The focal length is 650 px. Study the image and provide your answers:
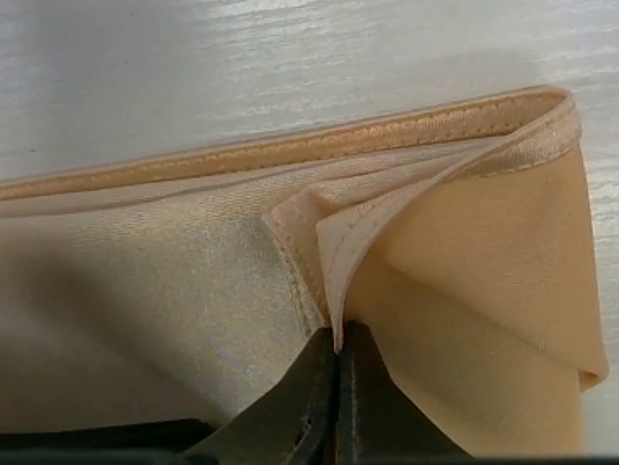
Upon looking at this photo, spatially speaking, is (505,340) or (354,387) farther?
(505,340)

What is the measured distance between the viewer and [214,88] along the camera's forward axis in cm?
14.0

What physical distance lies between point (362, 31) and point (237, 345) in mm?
78

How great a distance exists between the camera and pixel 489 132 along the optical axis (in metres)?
0.130

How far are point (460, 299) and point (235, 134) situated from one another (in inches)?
2.40

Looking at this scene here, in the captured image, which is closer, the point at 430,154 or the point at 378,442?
the point at 378,442

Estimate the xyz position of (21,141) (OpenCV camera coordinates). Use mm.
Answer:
(-65, -21, 153)

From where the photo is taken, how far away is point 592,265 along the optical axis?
0.134m

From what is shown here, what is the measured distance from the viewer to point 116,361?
0.168 m

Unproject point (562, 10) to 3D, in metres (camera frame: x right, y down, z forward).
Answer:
(0.049, -0.042, 0.121)

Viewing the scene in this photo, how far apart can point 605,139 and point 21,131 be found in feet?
0.419

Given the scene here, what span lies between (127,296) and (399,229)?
6.7 centimetres

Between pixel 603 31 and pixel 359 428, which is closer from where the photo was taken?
pixel 359 428

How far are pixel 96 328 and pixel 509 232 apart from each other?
102mm

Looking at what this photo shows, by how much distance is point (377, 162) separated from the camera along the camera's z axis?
0.136 meters

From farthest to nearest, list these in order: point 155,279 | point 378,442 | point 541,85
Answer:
1. point 155,279
2. point 541,85
3. point 378,442

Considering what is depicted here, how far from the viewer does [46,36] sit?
14.3 centimetres

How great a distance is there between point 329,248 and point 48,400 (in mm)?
92

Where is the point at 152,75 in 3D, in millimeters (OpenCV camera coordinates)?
(-33, -33, 141)

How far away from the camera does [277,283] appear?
14.9 cm

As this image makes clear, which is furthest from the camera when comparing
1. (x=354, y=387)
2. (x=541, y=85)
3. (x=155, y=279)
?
(x=155, y=279)

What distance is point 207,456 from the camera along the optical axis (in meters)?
0.077

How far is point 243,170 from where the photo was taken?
0.477ft
